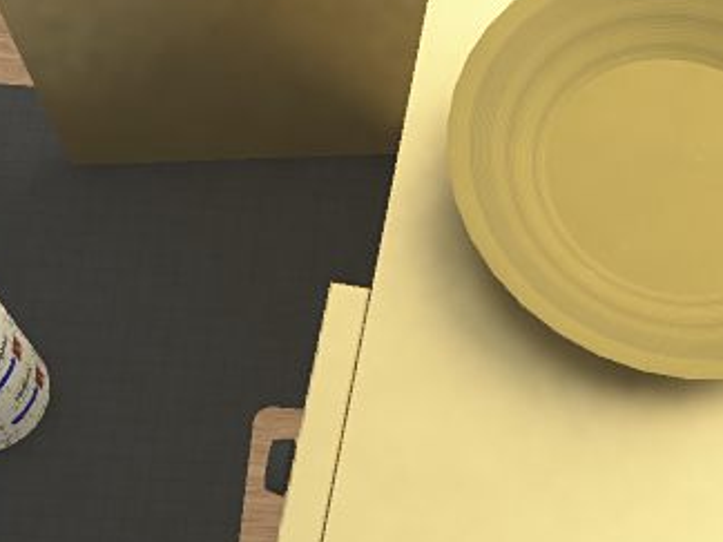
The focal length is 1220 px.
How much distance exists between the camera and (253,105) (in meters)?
0.766

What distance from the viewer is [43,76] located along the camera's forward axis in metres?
0.728

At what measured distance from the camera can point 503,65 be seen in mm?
454

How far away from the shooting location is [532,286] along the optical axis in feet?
1.366

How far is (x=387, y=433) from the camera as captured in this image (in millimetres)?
415
